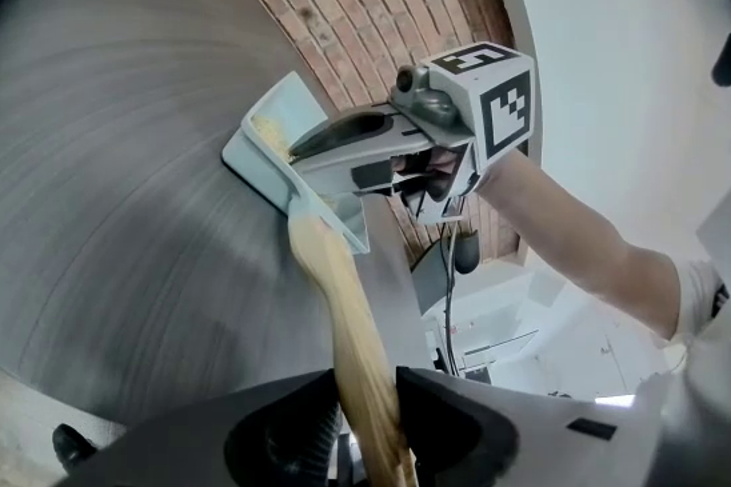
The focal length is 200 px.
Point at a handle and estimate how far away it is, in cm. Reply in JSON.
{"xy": [363, 372], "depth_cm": 8.0}
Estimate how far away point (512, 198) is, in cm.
19.0
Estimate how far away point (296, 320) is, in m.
0.132
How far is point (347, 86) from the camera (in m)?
0.505
